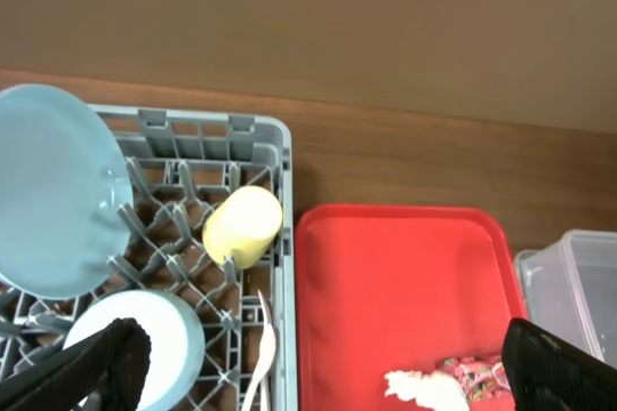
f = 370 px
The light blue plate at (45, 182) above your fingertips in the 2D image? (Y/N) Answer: Y.
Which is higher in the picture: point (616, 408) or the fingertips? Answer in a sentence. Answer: The fingertips are higher in the picture.
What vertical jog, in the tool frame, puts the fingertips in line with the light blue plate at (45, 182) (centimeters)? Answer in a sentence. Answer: In the gripper frame, the vertical correction needed to align with the light blue plate at (45, 182) is 5.2 cm down.
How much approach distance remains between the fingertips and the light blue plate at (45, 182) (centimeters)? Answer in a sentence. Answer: Only counting the approach direction, the light blue plate at (45, 182) is forward of the fingertip plane by 23.2 cm.
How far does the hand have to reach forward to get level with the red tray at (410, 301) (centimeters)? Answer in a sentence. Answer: Measured along the approach axis, the fingertips are short of the red tray at (410, 301) by 29.8 cm.
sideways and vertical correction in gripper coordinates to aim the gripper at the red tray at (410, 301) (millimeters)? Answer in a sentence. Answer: To center the red tray at (410, 301) on the tool axis, the gripper moves 107 mm right and 243 mm down.
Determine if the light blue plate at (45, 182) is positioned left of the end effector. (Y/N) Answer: Y.
